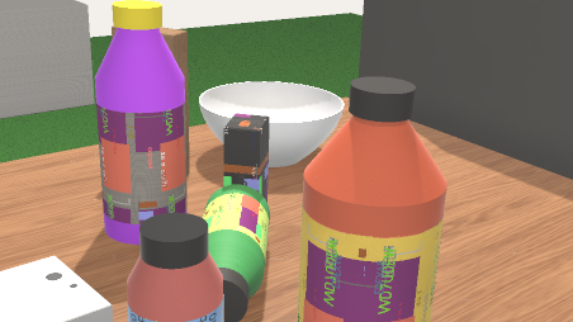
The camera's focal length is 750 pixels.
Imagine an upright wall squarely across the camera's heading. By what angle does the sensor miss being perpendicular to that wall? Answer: Approx. 69 degrees
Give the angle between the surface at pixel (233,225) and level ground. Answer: Approx. 7 degrees
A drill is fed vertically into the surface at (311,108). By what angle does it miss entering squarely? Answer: Approx. 61 degrees
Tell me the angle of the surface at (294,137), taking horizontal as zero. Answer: Approx. 65 degrees
